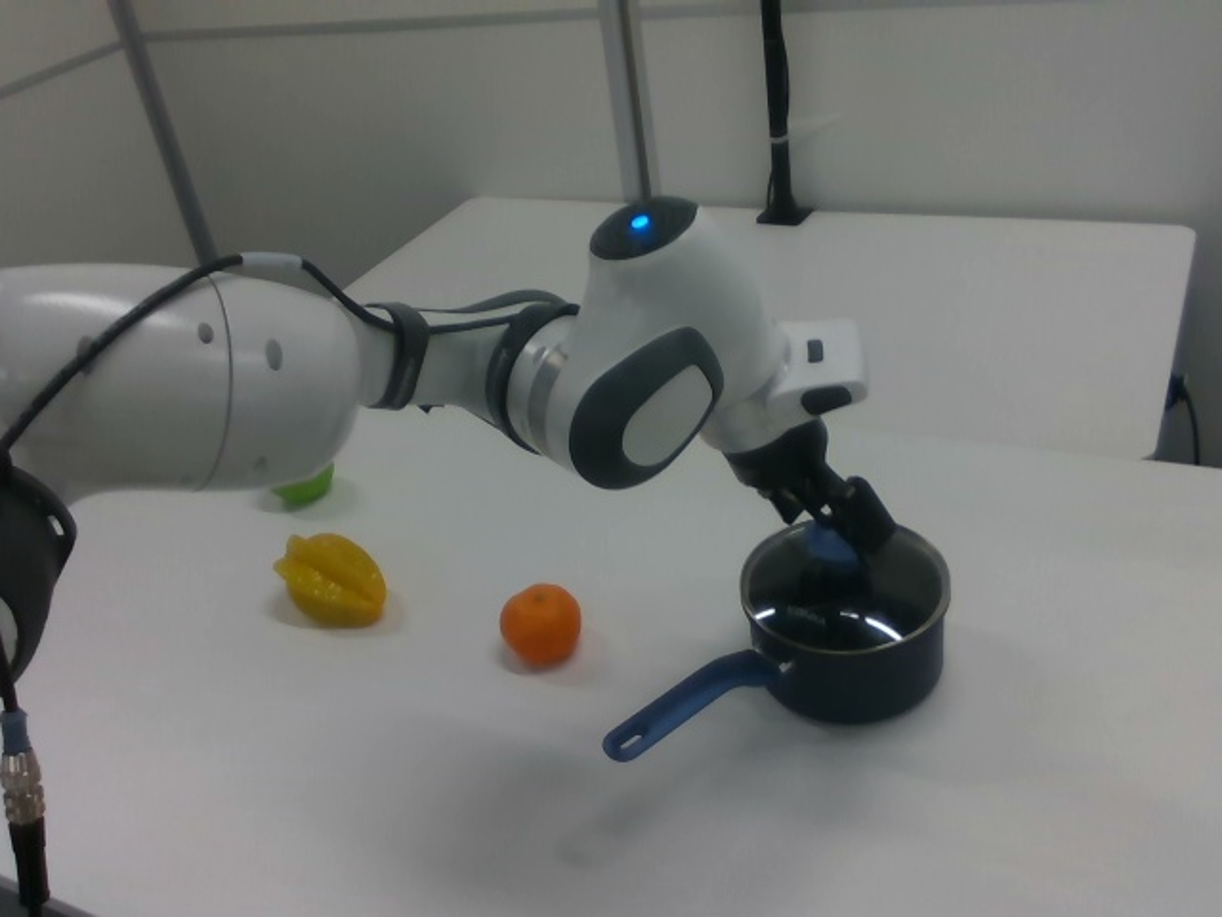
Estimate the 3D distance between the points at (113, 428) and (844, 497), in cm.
49.0
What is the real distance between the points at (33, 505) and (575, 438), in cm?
30.2
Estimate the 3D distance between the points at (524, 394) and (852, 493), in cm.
25.1
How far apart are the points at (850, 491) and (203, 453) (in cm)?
45.3
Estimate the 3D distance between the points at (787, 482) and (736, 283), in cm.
17.3
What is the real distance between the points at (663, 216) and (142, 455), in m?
0.330
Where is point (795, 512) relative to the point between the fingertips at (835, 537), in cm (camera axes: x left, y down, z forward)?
2.8, -1.9, 2.8
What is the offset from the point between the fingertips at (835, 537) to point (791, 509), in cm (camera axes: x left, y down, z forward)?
3.1, -2.2, 2.4
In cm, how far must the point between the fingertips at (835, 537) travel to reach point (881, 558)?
5.6
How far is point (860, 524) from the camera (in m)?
0.823
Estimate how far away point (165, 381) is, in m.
0.519
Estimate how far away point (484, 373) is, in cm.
75.7
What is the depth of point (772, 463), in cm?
81.0
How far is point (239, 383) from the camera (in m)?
0.533
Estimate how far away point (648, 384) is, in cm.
68.4
